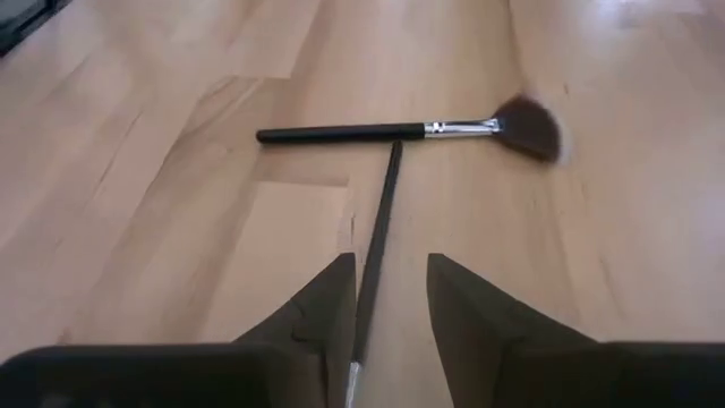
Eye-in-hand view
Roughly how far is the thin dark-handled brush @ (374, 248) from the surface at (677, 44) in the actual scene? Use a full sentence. Measured in 3D, the distance from the thin dark-handled brush @ (374, 248) to the surface at (677, 44) is 24.3 centimetres.
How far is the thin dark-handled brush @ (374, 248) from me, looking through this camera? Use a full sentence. From the viewpoint of this photo, the thin dark-handled brush @ (374, 248) is 14.7 centimetres away.
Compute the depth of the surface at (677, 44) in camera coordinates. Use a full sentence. The z-distance from the camera to the surface at (677, 44) is 23.0 centimetres.
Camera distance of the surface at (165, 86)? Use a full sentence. The camera sees the surface at (165, 86) at a depth of 21.4 centimetres.
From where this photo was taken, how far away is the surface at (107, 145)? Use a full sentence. In this image, the depth of the surface at (107, 145) is roughly 18.6 centimetres.
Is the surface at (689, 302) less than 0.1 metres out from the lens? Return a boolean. false
